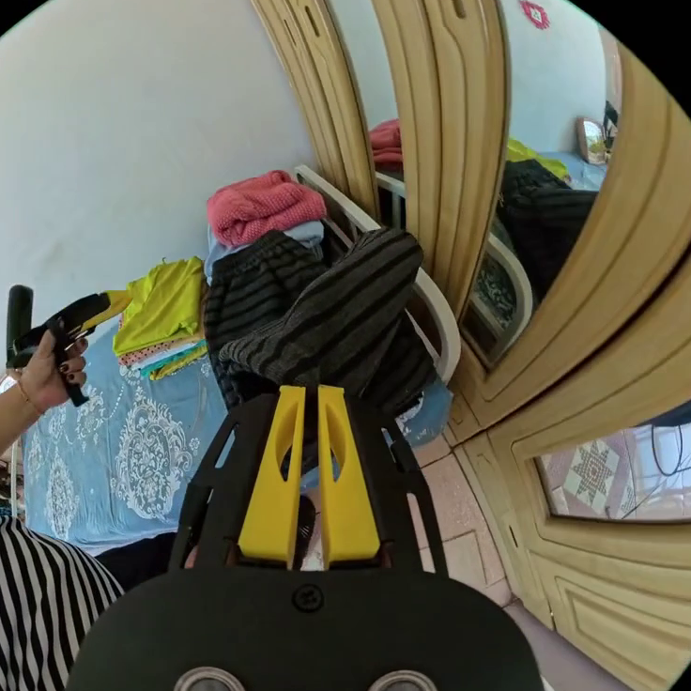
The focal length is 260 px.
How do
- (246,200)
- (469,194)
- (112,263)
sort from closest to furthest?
(469,194), (246,200), (112,263)

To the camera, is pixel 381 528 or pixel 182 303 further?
pixel 182 303

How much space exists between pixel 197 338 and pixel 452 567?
1.278 m

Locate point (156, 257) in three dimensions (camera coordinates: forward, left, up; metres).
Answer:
(0.924, 0.786, 0.416)

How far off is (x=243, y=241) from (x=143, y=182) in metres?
0.589

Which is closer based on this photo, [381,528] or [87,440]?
[381,528]

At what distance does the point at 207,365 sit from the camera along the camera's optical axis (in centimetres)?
81.2

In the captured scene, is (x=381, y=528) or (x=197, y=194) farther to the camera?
(x=197, y=194)

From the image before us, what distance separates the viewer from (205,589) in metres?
0.032

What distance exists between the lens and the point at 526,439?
488 mm

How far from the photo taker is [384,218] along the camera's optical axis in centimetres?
81.2

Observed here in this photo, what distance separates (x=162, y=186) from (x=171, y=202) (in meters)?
0.077

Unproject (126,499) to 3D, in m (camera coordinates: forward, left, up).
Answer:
(0.588, 0.753, -0.502)

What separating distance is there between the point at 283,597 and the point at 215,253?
76.3 cm

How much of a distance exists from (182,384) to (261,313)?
0.533m

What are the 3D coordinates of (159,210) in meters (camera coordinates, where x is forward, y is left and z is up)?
(0.809, 0.695, 0.569)

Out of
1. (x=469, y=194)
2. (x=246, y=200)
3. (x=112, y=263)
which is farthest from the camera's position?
(x=112, y=263)

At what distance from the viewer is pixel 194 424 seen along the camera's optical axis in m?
0.705

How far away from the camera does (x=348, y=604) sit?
35 mm

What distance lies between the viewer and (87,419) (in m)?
0.768

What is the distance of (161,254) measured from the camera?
3.053ft

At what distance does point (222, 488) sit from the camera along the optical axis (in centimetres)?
6.1

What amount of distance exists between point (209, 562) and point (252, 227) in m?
0.715
